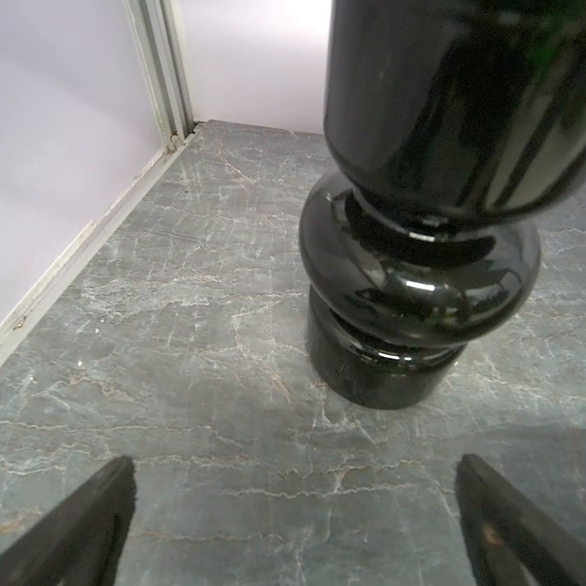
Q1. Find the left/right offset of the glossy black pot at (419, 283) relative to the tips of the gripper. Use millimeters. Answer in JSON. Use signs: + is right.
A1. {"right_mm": 48}

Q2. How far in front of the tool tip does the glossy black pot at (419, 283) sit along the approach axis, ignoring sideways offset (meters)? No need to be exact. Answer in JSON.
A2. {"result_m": 0.05}

